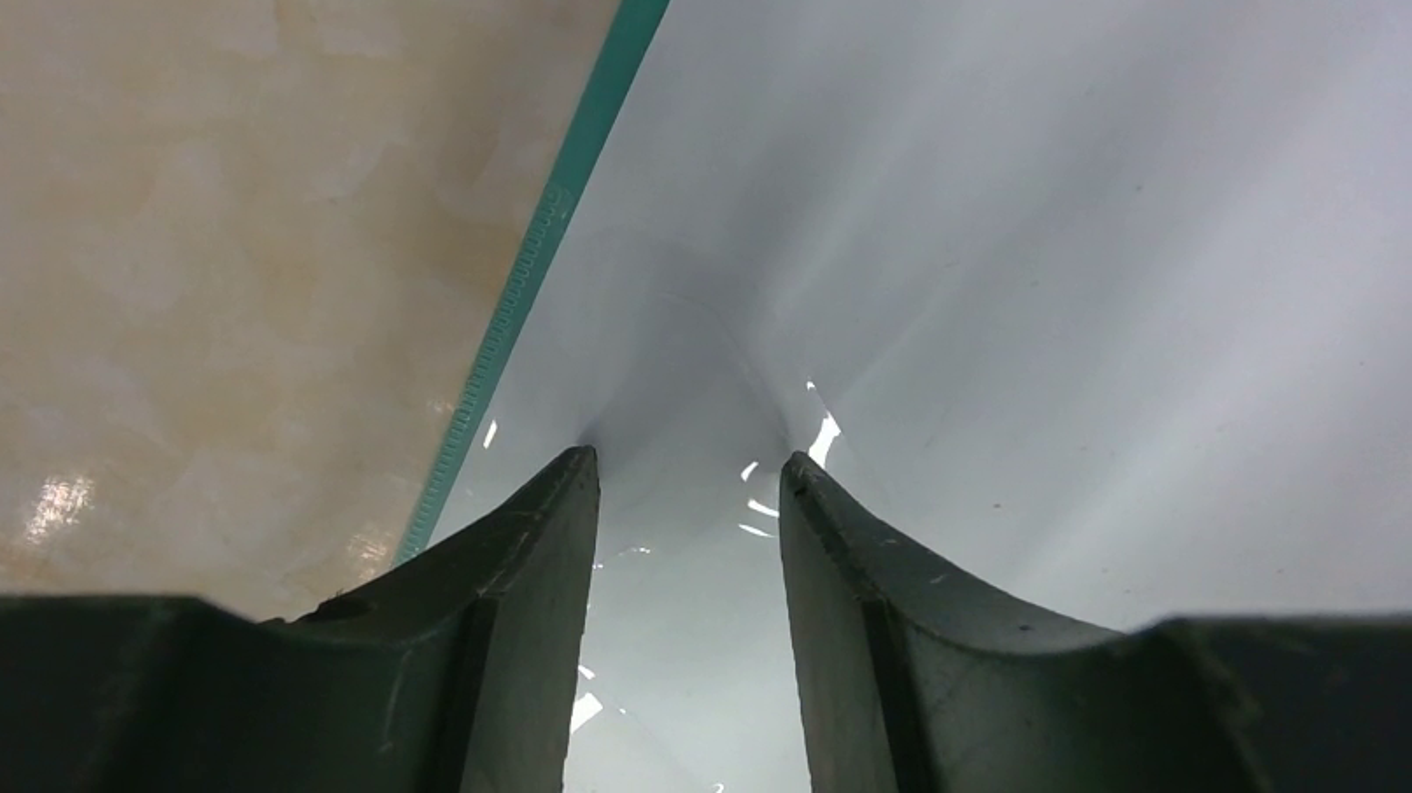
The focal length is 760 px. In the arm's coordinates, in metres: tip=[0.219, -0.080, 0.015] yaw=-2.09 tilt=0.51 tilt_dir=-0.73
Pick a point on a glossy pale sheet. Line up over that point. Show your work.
Glossy pale sheet: pixel (244, 135)
Where the gripper would land: (679, 460)
Error right in the image ~ -0.072 m
Error up in the image ~ 0.064 m
Image right, in the arm's axes = (cos(yaw), sin(yaw)) = (cos(-2.09), sin(-2.09)) = (-0.496, -0.868)
Image up, in the arm's axes = (-sin(yaw), cos(yaw)) = (0.868, -0.496)
Move = error right * image right + error up * image up = -0.072 * (-0.496, -0.868) + 0.064 * (0.868, -0.496) = (0.091, 0.031) m
Target = tip + move = (0.219, -0.080) + (0.091, 0.031) = (0.310, -0.049) m
Length of the move = sqrt(0.091**2 + 0.031**2) = 0.096 m
Lined up before moving (within 0.02 m)? 0.096 >= 0.02, so no
